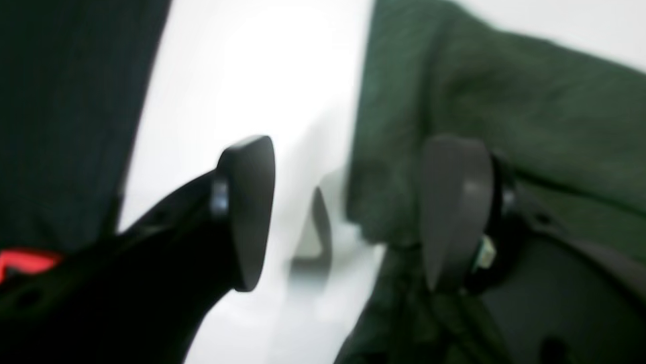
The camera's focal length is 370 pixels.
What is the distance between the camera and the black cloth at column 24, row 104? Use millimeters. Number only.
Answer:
176
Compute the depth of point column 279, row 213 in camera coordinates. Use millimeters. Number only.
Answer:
167
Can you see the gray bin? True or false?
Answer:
false
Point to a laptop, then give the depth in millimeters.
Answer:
not visible
